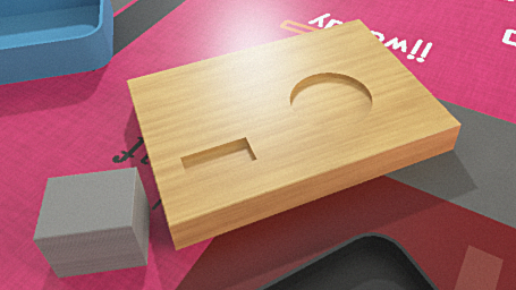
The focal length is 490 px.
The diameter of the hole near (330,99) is 4 cm.
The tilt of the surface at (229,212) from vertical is 1 deg.
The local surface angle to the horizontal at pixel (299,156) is 0 deg.
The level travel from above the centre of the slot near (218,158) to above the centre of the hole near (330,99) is 7 cm.
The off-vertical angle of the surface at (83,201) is 90 deg.
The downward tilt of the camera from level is 48 deg.
